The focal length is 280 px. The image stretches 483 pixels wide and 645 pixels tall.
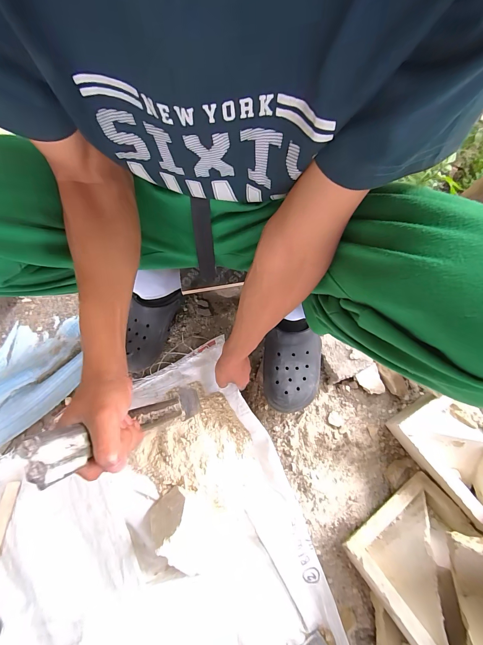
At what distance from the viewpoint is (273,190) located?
0.902 feet

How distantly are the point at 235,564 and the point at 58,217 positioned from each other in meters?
0.658

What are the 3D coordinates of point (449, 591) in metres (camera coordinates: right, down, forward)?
(0.317, 0.408, 0.421)

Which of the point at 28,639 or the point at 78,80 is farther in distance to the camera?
the point at 28,639

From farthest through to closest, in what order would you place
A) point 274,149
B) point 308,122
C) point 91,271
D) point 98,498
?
point 98,498 > point 91,271 > point 274,149 > point 308,122

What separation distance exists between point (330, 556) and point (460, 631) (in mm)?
201

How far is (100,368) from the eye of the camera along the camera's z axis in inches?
11.07

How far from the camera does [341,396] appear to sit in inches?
23.26

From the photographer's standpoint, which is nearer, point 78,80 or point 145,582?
point 78,80

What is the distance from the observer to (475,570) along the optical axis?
39.2 cm

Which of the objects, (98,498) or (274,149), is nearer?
(274,149)

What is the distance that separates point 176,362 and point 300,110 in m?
0.528

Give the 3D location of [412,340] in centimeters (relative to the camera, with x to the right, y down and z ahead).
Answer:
(13.1, 1.4, 21.3)

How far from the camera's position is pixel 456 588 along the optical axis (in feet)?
1.329

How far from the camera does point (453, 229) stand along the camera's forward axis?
0.636ft

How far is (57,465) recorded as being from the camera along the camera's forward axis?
0.203m

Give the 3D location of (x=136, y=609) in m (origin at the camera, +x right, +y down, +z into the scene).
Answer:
(-0.193, 0.526, 0.509)

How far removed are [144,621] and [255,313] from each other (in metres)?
0.611

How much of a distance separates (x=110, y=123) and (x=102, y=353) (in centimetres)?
21.7

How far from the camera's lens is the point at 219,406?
23.96 inches

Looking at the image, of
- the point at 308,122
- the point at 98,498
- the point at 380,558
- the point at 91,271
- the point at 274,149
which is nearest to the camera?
the point at 308,122

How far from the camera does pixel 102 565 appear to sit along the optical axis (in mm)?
527

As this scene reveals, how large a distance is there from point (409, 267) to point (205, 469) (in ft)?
1.743
